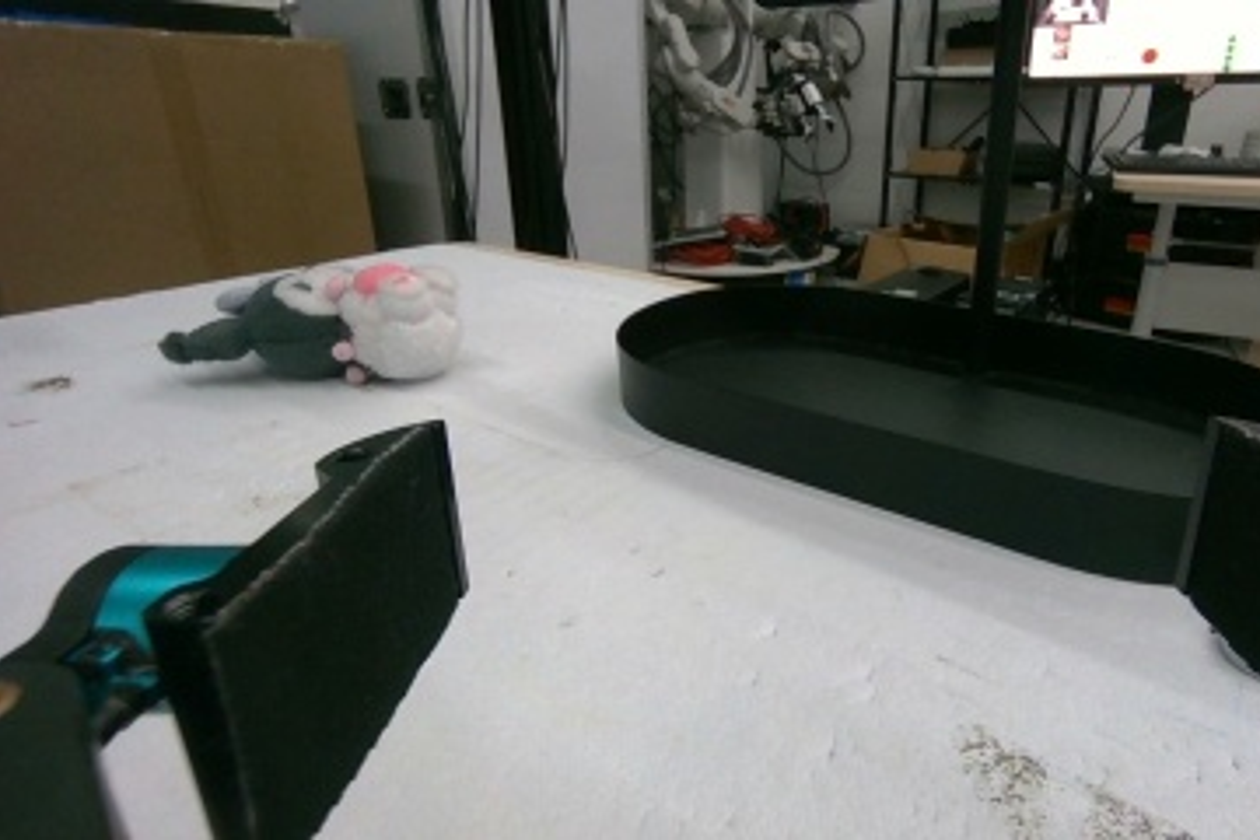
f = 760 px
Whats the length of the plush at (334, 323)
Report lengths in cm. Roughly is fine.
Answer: That's around 14 cm.
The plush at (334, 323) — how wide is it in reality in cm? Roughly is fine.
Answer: Around 5 cm, I'd say.
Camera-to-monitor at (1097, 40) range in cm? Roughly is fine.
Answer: I'd estimate 150 cm.
